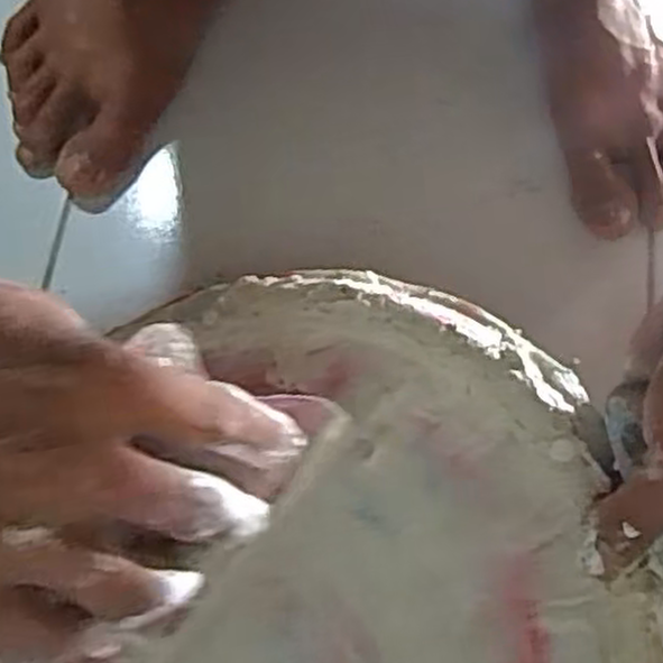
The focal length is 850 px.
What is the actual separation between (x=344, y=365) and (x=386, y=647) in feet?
0.378

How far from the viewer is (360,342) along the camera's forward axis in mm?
379

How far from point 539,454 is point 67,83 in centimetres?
31.1

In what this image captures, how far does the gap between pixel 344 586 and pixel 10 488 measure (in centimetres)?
15.6

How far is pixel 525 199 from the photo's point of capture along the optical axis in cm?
44.4

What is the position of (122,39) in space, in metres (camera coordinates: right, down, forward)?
(-0.105, -0.154, 0.458)

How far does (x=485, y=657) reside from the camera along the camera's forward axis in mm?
337

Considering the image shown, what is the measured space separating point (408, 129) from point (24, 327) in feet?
0.932

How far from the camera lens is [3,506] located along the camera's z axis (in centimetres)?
24.7

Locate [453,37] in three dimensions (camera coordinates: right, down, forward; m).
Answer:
(0.073, -0.173, 0.480)

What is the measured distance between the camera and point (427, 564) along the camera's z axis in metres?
0.354

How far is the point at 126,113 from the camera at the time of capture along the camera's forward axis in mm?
459

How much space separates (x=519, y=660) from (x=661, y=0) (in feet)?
1.097

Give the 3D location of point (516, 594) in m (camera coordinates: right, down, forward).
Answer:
(0.075, 0.102, 0.339)

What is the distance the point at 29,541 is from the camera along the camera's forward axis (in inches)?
9.88

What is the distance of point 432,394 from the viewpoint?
36.6 centimetres

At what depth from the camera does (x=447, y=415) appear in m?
0.363
